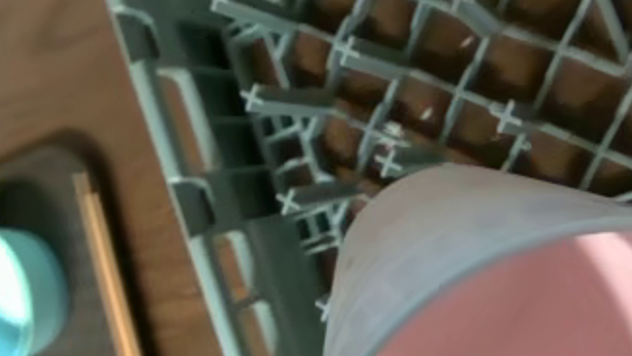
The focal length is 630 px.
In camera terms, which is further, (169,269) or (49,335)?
(49,335)

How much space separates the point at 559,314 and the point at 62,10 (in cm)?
44.3

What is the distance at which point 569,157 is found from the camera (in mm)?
318

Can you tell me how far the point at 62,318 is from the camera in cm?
48.5

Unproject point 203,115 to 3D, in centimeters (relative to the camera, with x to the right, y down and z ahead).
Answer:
(-6.3, -3.5, 35.2)

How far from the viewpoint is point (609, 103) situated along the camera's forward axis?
12.14 inches

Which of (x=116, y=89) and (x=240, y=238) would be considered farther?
(x=116, y=89)

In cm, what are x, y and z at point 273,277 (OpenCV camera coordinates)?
(-2.4, 5.6, 35.2)

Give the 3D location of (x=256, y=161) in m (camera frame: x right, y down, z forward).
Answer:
(-0.037, -0.010, 0.386)

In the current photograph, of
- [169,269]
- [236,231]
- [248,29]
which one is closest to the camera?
[236,231]

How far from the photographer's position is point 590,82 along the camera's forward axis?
0.31 m

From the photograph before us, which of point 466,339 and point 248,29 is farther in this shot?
point 248,29

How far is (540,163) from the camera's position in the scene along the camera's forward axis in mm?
326

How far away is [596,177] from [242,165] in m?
0.19

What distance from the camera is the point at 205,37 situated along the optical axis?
0.38 m

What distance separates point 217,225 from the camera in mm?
328

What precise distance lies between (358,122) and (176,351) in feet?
0.72

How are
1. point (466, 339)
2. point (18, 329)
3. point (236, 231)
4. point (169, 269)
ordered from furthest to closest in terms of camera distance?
1. point (18, 329)
2. point (169, 269)
3. point (236, 231)
4. point (466, 339)

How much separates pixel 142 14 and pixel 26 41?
208mm

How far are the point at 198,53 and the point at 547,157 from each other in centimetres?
20.4

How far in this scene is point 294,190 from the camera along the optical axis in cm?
36.0

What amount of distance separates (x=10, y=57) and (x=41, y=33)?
0.04 meters

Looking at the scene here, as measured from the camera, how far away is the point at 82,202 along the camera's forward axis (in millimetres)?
472
